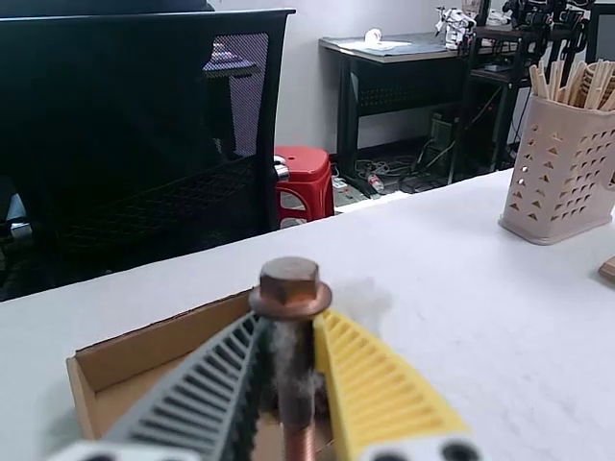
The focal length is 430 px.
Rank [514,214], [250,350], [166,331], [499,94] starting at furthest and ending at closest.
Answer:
[499,94]
[514,214]
[166,331]
[250,350]

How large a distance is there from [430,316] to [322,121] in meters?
1.923

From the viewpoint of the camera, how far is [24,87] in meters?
0.597

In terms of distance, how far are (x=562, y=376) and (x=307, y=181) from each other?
1.180 metres

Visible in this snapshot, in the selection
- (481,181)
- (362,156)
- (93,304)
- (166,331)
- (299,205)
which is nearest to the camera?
(166,331)

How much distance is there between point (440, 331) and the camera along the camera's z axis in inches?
15.22

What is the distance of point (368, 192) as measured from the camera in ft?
6.657

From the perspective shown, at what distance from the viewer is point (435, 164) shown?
2199 mm

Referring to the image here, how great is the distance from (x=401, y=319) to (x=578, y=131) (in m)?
0.256

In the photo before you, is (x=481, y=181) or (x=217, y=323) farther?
(x=481, y=181)

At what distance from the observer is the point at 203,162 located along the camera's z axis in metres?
0.790

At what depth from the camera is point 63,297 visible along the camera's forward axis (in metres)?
0.440

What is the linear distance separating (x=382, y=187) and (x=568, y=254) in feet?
5.251

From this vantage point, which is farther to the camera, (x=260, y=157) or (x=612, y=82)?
(x=260, y=157)

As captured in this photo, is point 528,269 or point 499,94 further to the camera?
point 499,94

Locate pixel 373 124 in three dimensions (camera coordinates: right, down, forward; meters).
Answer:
(0.341, -0.560, 2.296)

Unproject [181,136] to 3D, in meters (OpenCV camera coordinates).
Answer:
(-0.219, -0.159, 0.742)

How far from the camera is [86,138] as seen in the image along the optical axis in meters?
0.674

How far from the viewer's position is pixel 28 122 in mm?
626

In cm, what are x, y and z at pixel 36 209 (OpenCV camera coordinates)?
(-43.7, -3.2, 69.7)

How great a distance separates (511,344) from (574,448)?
96mm

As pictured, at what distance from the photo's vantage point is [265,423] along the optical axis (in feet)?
1.014

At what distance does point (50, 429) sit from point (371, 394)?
0.321 m
